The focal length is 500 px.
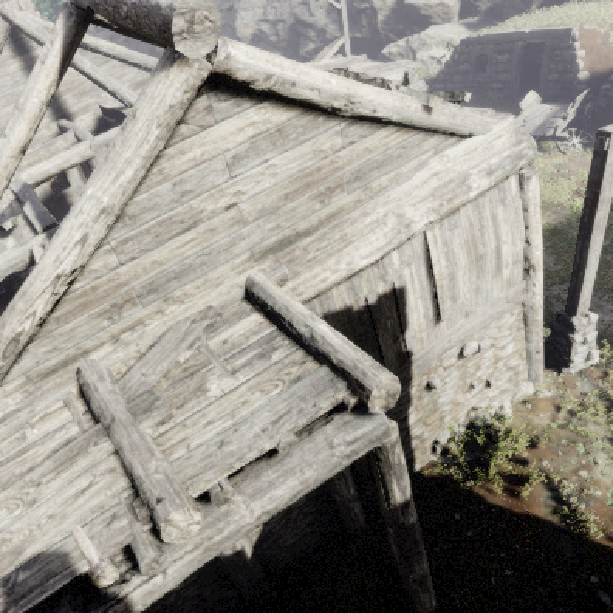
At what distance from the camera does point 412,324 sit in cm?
818

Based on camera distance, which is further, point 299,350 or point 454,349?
point 454,349

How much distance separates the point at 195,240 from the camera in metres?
5.65

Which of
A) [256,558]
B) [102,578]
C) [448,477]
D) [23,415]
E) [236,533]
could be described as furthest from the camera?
[448,477]

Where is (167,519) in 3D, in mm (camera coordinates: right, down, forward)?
(-1191, 1836, 3969)

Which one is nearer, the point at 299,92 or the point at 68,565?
the point at 68,565

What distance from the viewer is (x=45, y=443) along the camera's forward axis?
192 inches

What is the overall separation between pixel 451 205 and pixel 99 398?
215 inches

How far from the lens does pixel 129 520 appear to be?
13.6ft

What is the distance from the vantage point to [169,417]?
190 inches

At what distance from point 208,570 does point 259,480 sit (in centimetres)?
415

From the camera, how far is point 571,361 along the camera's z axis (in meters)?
11.0

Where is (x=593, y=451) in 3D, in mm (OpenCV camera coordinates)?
(5275, 2751, 9690)

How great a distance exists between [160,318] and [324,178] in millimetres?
2629

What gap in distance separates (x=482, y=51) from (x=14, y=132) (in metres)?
21.4

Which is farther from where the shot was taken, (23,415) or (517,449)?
(517,449)

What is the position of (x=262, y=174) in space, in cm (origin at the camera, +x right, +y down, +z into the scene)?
(-53, -146, 580)

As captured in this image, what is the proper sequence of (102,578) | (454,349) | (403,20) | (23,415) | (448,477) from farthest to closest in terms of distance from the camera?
(403,20)
(448,477)
(454,349)
(23,415)
(102,578)

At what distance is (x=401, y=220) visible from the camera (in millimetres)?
7181

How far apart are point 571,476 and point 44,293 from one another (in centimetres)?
932

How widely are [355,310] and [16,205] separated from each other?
8.43m

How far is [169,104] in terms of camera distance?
182 inches

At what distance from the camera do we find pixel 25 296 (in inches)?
185
